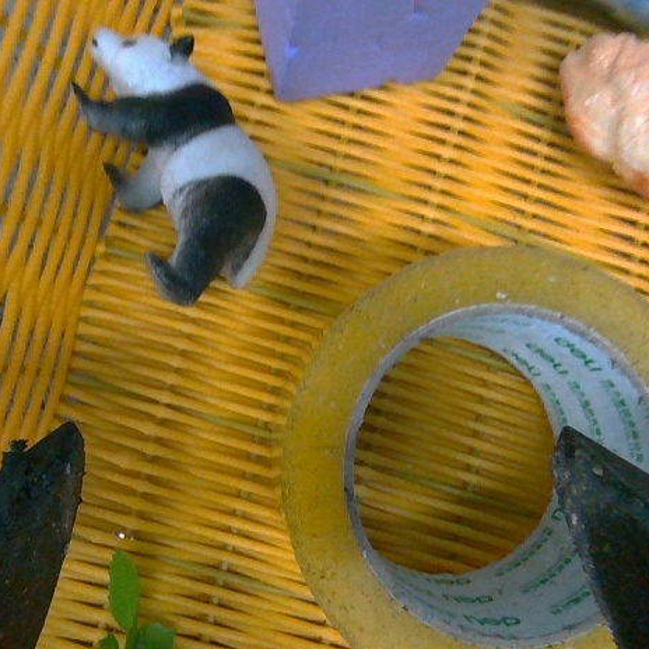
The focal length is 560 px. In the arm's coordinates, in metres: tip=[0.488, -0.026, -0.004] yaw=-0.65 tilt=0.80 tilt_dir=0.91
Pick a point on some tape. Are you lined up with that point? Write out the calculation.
Tape: pixel (614, 374)
Where the gripper would land if it went straight down: (301, 456)
Error right in the image ≈ 0.079 m
Error up in the image ≈ 0.023 m
Image right, in the arm's axes = (cos(yaw), sin(yaw)) = (cos(-0.65), sin(-0.65)) = (0.796, -0.605)
Image up, in the arm's axes = (-sin(yaw), cos(yaw)) = (0.605, 0.796)
Move = error right × image right + error up × image up = 0.079 × (0.796, -0.605) + 0.023 × (0.605, 0.796) = (0.077, -0.029) m
Target = tip + move = (0.488, -0.026) + (0.077, -0.029) = (0.565, -0.055) m
Length of the move = √(0.077² + (-0.029)²) = 0.082 m
Lined up (within 0.02 m)? 0.082 ≥ 0.02, so no
